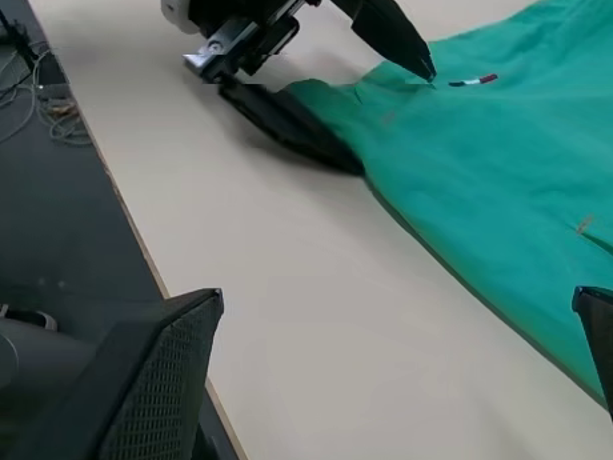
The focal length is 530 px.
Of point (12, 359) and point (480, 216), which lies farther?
point (12, 359)

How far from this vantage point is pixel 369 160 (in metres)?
0.265

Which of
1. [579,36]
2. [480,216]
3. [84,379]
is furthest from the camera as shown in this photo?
[579,36]

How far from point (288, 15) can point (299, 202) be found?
94mm

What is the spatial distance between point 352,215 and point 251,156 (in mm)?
66

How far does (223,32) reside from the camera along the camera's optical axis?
25.5 cm

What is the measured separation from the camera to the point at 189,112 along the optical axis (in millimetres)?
306

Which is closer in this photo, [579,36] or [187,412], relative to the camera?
[187,412]

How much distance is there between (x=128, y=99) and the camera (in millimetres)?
316

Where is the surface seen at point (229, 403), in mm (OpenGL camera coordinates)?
(-28, -64, -195)

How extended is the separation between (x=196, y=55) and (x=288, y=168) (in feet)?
0.227

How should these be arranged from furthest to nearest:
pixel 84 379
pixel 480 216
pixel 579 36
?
pixel 579 36 → pixel 480 216 → pixel 84 379

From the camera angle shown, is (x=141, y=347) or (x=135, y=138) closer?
(x=141, y=347)

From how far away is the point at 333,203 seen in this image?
26.0 centimetres

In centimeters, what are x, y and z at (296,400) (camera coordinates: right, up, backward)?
(-0.4, -6.4, -19.4)

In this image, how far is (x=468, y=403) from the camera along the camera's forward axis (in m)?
0.189

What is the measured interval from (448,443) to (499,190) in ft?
0.390

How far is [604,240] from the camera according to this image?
214 millimetres

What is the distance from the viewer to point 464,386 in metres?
0.194

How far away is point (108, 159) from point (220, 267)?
10.0 cm

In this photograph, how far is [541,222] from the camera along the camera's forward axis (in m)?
0.226

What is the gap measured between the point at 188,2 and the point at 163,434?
23.8 cm

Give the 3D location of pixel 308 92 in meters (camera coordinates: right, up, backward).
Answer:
(0.002, 0.076, -0.295)
